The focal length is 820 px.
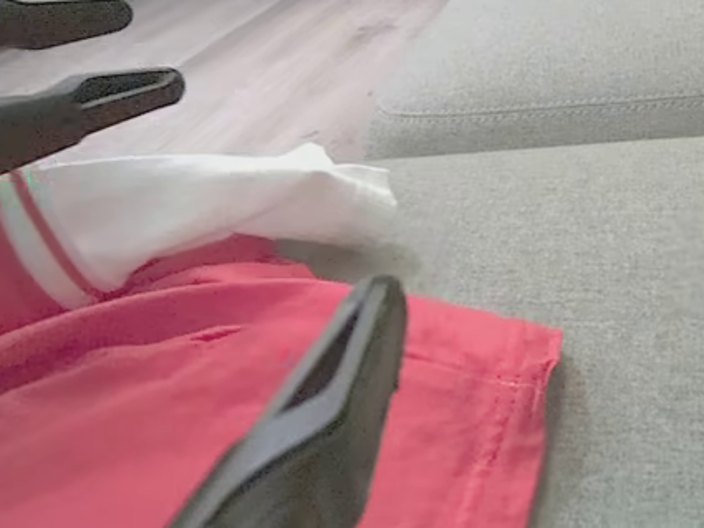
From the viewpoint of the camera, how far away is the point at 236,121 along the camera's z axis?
1703 millimetres

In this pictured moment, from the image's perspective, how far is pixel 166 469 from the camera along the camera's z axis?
0.222m

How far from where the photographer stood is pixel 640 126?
54.0cm

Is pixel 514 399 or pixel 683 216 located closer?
pixel 514 399

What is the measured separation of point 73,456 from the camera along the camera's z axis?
0.238 m

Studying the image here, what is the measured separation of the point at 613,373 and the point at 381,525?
0.088 m

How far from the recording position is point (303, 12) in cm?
236.6

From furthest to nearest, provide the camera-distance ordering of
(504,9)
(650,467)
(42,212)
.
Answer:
(504,9)
(42,212)
(650,467)

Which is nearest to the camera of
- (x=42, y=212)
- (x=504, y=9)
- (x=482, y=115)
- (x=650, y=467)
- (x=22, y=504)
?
(x=650, y=467)

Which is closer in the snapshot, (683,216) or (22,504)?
(22,504)

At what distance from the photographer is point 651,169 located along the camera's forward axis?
0.360 meters

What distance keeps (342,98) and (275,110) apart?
133 mm

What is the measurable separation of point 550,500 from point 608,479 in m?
0.016

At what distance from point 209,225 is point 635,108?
35.2cm

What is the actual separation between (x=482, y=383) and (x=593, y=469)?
37mm

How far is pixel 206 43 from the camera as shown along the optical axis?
2.267 meters

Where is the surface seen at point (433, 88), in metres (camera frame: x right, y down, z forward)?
(0.061, -0.134, 0.623)

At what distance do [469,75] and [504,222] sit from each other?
0.306m

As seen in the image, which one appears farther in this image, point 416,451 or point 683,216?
point 683,216

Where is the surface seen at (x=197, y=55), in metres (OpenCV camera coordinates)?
(-0.374, -0.528, 2.193)

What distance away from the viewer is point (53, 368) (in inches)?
10.54

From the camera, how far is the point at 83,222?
11.64 inches

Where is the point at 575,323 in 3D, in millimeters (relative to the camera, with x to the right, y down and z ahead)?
(73, 20, 263)
